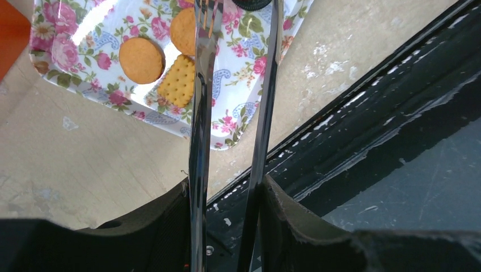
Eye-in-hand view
[request] To push the tan cookie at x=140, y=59 toward the gripper, which side of it should your hand go on, right or left, as seen from the camera?
[reply] left
[request] If the camera rolled a full turn around its lens axis, which side of the image would the tan cookie be on, left or right?
[reply] left
[request] Which side of the image centre is crowded by the orange box at x=14, y=22, left or right?
[reply] left
